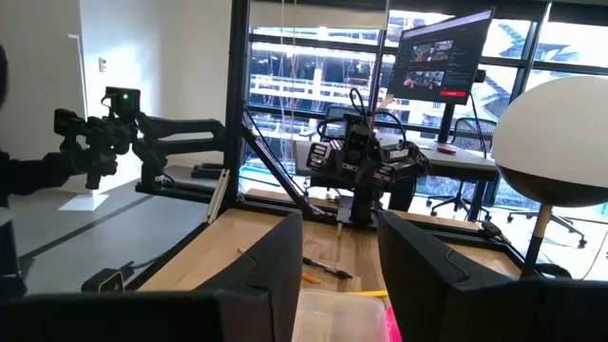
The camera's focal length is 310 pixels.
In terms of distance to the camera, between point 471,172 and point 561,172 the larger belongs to point 471,172.
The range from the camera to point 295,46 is 319.7 cm.
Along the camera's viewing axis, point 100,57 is 248.0 cm out.
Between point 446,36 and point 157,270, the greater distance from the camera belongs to point 446,36.
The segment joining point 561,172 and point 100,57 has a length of 306.0 cm.
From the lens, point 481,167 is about 111.9 cm away.
